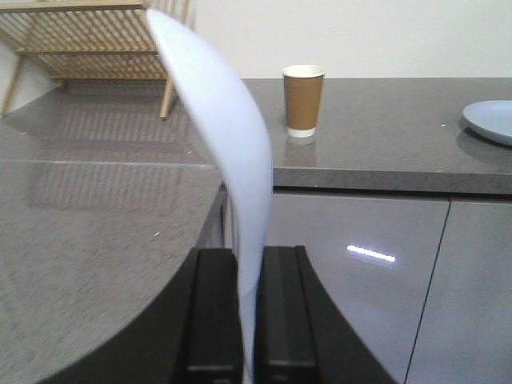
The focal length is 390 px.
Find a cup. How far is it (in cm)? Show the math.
Position in the image: (302, 79)
Opposite edges: (303, 65), (303, 137)
Span in the image = 137 − 65 = 72 px
Actual span ≈ 14.9 cm
Depth = focal length × actual span / span in the image = 390 × 14.9 / 72 = 80.7 cm
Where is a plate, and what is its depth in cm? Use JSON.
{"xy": [490, 118], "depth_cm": 84.2}
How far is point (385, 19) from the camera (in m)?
1.11
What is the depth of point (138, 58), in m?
1.02
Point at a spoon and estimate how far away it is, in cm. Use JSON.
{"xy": [222, 110], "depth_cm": 9.4}
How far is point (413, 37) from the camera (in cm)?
111.8
